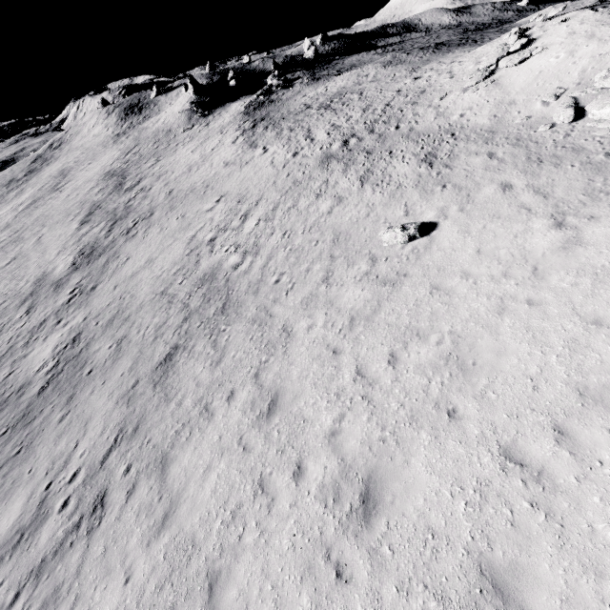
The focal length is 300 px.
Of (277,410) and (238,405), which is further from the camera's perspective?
(238,405)

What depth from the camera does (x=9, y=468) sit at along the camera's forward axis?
12.2 m

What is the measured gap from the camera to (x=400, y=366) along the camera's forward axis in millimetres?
9023

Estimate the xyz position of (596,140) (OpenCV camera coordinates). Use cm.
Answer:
(1186, -670, 1242)

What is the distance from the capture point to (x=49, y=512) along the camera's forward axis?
10.3 meters

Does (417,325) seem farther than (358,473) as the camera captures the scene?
Yes

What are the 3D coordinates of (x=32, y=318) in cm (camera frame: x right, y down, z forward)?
(-1872, 95, 2098)

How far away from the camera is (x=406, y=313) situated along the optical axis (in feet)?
34.2

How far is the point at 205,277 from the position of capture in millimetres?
18188

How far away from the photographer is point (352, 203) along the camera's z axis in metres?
17.4

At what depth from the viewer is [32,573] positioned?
894 centimetres

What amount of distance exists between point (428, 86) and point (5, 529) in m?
35.5

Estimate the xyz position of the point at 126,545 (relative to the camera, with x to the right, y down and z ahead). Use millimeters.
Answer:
(-5031, 6775, 8586)

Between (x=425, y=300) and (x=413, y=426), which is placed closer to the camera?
(x=413, y=426)

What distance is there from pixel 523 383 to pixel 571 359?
3.97 feet

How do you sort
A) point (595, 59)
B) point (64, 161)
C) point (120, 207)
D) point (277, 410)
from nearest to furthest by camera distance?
1. point (277, 410)
2. point (595, 59)
3. point (120, 207)
4. point (64, 161)

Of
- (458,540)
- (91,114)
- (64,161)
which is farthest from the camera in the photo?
(91,114)

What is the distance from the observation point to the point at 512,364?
7.67m

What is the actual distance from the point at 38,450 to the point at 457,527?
15461 millimetres

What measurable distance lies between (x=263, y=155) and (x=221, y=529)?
28.4 m

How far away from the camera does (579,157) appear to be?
1216 centimetres

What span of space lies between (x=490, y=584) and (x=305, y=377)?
6.43 metres

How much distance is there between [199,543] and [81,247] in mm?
28468
